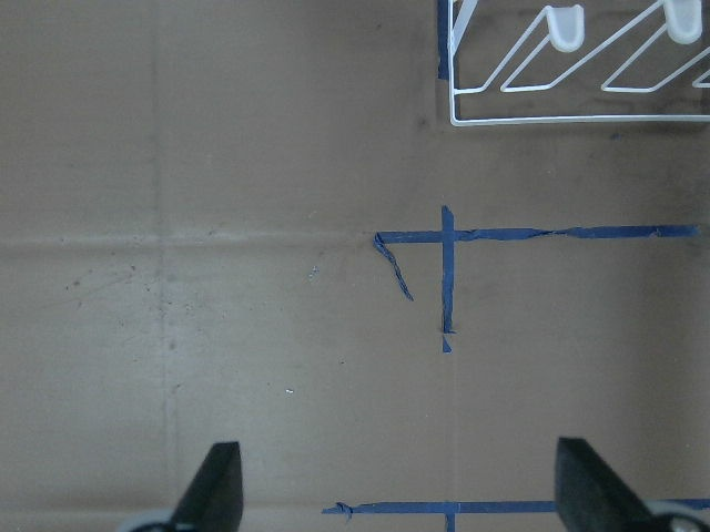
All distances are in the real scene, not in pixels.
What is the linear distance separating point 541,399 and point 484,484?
0.298 ft

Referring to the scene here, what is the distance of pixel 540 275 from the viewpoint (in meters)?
0.448

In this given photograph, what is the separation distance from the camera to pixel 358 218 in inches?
17.73

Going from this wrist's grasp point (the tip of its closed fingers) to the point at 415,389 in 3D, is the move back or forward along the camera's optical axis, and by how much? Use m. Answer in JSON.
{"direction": "forward", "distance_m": 0.293}

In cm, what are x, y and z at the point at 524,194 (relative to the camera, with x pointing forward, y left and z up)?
(44.6, -14.4, 6.2)

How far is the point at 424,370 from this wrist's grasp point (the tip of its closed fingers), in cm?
29.8

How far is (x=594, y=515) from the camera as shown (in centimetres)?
12.2

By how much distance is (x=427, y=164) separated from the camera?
1.468 feet

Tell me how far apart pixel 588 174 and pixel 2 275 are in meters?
0.523

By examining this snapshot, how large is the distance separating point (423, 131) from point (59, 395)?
399mm

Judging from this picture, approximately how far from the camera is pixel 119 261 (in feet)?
1.495

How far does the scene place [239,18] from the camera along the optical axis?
0.447 meters

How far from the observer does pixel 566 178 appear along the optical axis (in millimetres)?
445

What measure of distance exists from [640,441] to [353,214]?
0.320 metres

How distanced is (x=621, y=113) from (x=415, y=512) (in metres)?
0.392

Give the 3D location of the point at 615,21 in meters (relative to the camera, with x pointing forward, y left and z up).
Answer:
(0.439, -0.220, 0.209)

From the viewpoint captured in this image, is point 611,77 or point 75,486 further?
point 75,486

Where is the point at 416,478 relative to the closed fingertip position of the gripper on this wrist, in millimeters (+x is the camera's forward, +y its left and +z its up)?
(296, -41, -130)

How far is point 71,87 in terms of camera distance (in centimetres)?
45.2

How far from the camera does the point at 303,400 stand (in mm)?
456

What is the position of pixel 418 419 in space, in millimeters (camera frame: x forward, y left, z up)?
(454, -54, -135)

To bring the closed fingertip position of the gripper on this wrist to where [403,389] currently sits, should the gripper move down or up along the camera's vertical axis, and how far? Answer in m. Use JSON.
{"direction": "down", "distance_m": 0.051}

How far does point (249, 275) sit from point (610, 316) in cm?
31.7
